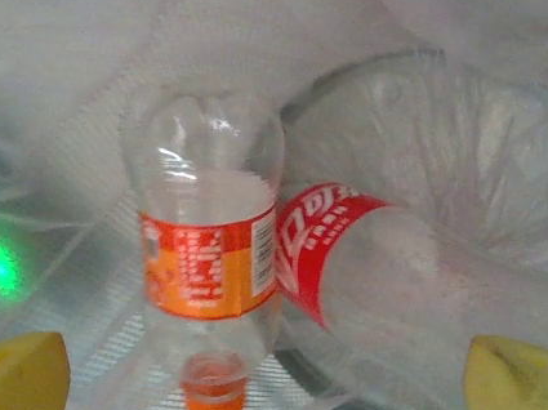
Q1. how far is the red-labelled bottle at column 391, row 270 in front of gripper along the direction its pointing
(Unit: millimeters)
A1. 87 millimeters.

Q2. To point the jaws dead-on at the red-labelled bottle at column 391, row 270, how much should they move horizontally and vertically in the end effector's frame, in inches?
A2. Move the gripper 1.9 inches right and 1.8 inches down.

